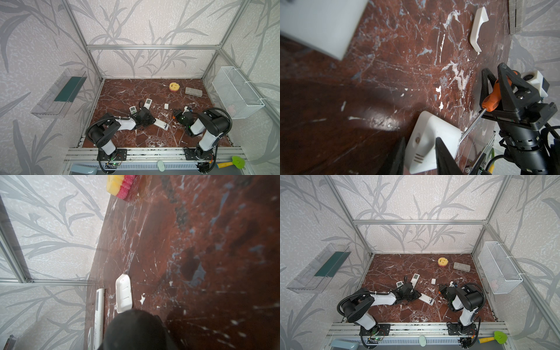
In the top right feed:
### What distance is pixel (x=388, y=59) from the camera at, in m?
Looks like 0.075 m.

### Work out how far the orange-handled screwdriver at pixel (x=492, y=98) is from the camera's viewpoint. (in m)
0.198 m from the camera.

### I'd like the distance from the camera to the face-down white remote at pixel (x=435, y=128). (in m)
Close to 0.098 m.

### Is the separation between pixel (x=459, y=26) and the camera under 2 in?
No

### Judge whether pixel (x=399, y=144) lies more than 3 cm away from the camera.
Yes

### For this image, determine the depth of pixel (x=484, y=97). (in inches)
Close to 8.4 in.

